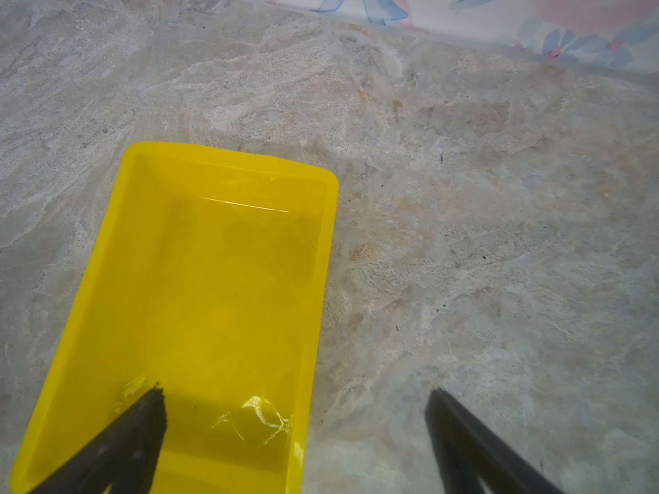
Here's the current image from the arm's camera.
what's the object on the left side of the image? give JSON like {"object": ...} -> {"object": "empty plastic bin"}
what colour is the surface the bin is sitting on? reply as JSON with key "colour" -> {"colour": "grey"}
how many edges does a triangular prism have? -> A triangular prism has 9 edges.
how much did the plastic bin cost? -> can't tell from a photo
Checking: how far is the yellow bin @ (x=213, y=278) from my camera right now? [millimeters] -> 264 millimetres
